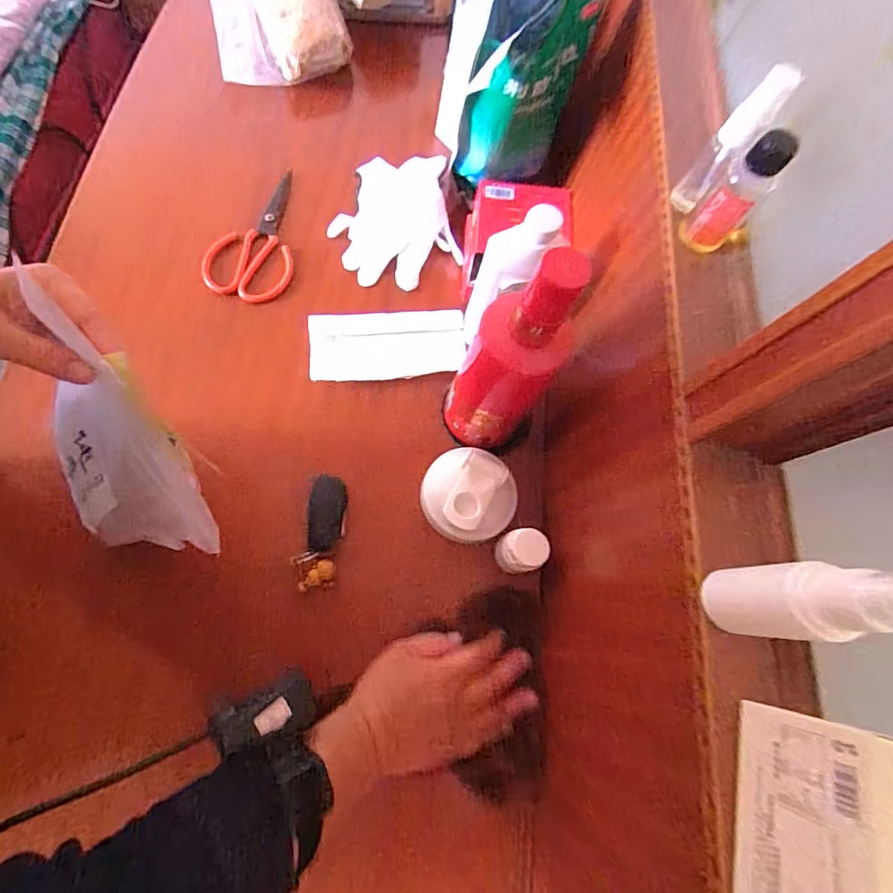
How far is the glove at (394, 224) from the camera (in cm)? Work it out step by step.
Opposite edges: (327, 235), (453, 236)
Physical size ≈ 15.2 cm
Size in pixels = sqrt((453 - 327)^2 + (236 - 235)^2) = 126 px
Focal length ≈ 500 px
Distance = focal length * physical size / size in pixels = 500 * 15.2 / 126 = 60.3 cm
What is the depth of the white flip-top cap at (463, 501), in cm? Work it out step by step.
Opposite edges: (419, 495), (518, 495)
Physical size ≈ 9.4 cm
Size in pixels = 518 - 419 = 99 px
Distance = focal length * physical size / size in pixels = 500 * 9.4 / 99 = 47.5 cm
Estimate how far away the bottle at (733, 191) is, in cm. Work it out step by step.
Opposite edges: (794, 133), (691, 250)
Physical size ≈ 9.4 cm
Size in pixels = sqrt((794 - 691)^2 + (250 - 133)^2) = 156 px
Distance = focal length * physical size / size in pixels = 500 * 9.4 / 156 = 30.1 cm
